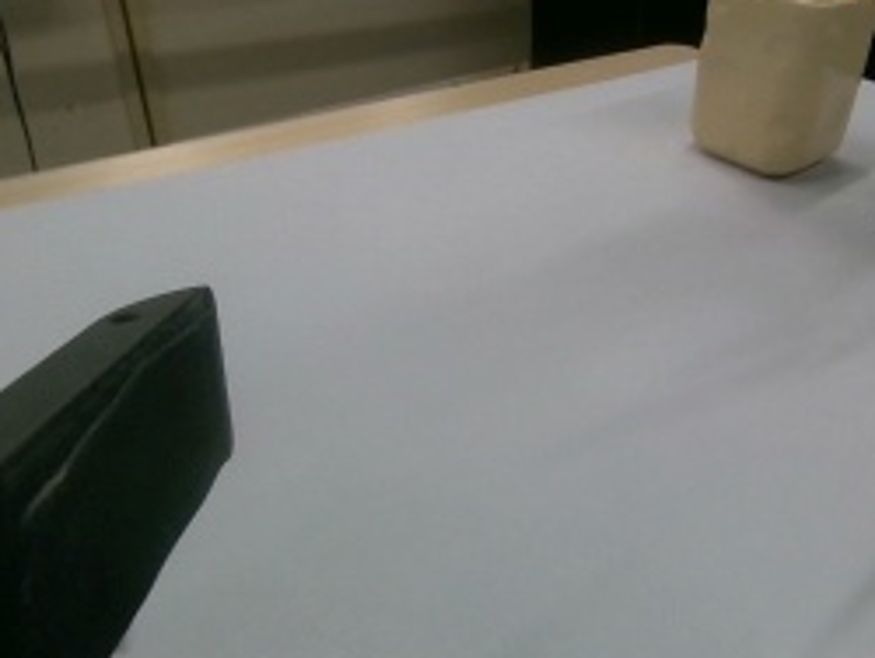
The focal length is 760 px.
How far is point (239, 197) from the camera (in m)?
0.431
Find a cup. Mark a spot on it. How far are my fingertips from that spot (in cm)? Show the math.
Where the fingertips would meet: at (576, 313), depth ≈ 11.4 cm
Cup: at (785, 43), depth ≈ 43.7 cm
Ahead = object depth − fingertip depth = 43.7 − 11.4 = 32.3 cm
Right of the fingertips ≈ 14.8 cm
Down from the fingertips ≈ -13.4 cm
Distance = √(ahead² + right² + down²) = √(32.3² + 14.8² + (-13.4)²) = 38.0 cm
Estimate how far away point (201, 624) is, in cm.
21.1
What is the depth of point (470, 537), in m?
0.240
